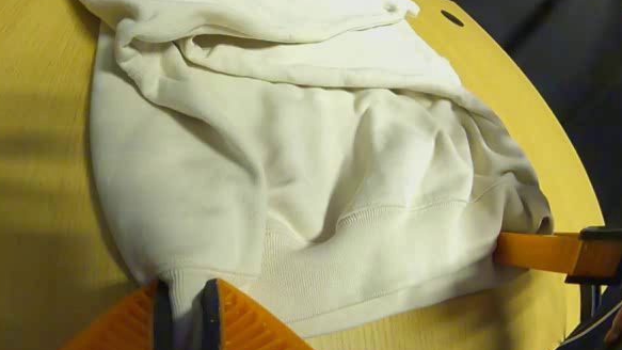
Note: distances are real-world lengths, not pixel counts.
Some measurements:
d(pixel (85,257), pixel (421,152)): 0.212 m
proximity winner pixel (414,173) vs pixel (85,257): pixel (85,257)
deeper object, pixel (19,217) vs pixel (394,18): pixel (394,18)
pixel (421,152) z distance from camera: 0.229 m
